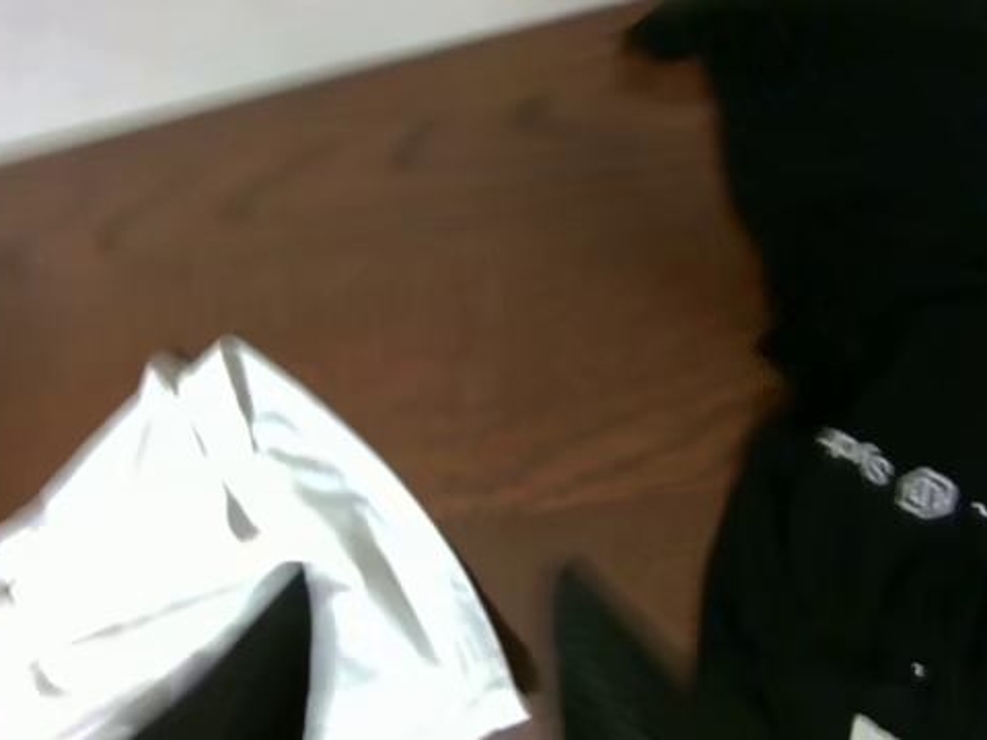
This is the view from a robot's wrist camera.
Input: Could you tell me the side and height adjustment to line the gripper up with the white cloth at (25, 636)? No need to be exact.
Output: 0.26 meters to the left, 0.26 meters down
Input: Say the depth of the white cloth. No need to be exact.
Output: approx. 0.43 meters
